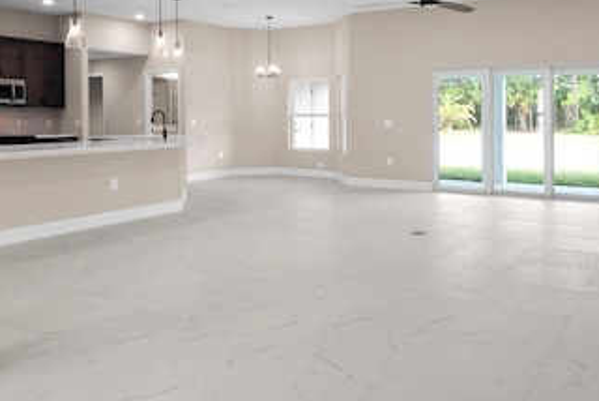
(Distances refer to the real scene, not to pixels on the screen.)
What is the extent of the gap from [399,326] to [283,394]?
1015mm

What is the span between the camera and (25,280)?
4.65 metres

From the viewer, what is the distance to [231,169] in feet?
38.1

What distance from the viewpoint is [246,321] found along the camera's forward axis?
11.8ft

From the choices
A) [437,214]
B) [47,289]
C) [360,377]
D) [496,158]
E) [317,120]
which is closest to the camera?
[360,377]

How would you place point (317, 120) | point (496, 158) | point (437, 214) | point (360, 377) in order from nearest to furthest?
point (360, 377) → point (437, 214) → point (496, 158) → point (317, 120)

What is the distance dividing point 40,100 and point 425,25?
642cm

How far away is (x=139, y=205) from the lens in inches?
284

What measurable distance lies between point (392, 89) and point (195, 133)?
392 cm

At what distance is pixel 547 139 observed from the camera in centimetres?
803

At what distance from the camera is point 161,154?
24.4ft

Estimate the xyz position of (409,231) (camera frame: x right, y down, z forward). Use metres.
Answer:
(1.22, 0.32, 6.13)

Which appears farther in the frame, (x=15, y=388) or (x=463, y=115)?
(x=463, y=115)

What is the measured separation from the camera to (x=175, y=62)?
409 inches

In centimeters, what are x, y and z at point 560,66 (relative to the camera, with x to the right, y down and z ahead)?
(387, -198, 776)

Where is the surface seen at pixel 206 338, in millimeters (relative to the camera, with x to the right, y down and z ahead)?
(-516, 768, 3368)

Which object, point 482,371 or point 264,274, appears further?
point 264,274

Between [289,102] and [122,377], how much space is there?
29.9 feet

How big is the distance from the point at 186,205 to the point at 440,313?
206 inches

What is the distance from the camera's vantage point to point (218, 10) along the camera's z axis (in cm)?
935

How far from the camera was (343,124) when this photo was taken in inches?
422

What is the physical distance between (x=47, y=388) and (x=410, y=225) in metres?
4.39

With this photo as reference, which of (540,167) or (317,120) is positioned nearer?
(540,167)
